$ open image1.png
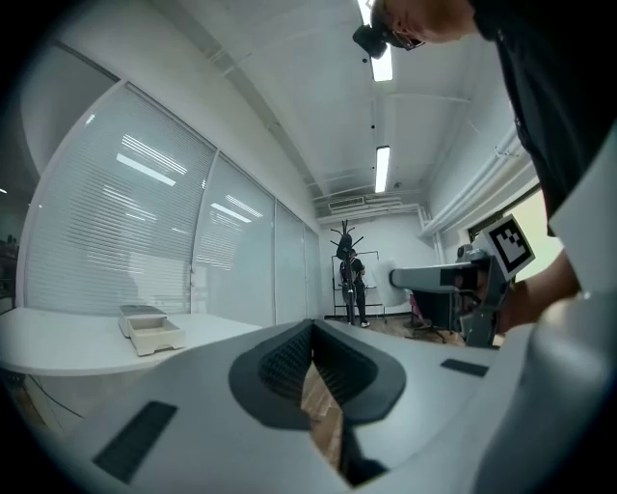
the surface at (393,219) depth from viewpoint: 10.5 ft
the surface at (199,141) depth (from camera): 3.1 ft
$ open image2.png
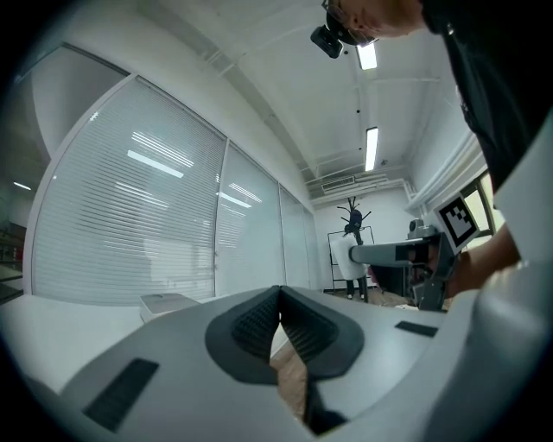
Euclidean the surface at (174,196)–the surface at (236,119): 4.3 ft
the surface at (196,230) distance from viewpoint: 2.6 ft
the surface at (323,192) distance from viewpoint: 11.6 ft
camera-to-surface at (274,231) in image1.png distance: 6.3 ft
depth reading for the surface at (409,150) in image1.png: 6.6 ft
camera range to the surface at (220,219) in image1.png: 3.8 ft
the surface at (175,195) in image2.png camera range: 2.3 ft
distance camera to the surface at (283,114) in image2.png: 5.7 ft
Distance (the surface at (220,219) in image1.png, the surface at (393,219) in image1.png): 11.6 ft
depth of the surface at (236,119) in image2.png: 4.5 ft
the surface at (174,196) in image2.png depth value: 2.3 ft
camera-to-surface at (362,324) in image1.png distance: 8.9 ft
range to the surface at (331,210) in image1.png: 11.1 ft
